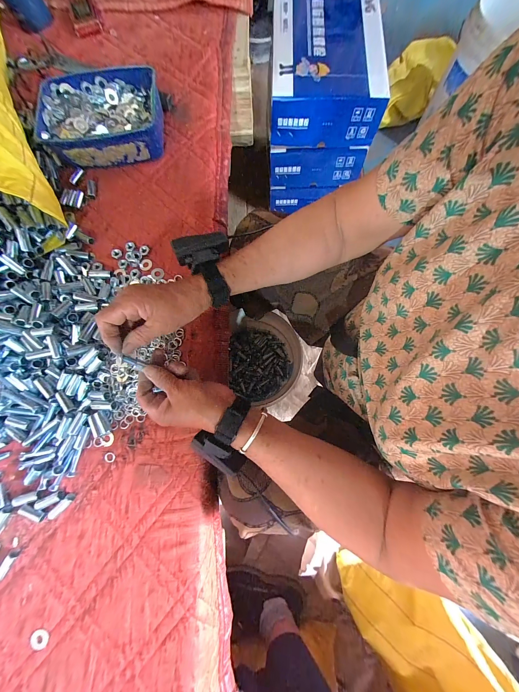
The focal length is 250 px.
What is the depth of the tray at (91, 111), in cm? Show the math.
Edge pixels: (34, 119), (164, 119)
Real size ≈ 23.4 cm
Apparent size = 164 - 34 = 130 px
Distance from the camera = focal length × real size / apparent size = 250 × 23.4 / 130 = 45.0 cm
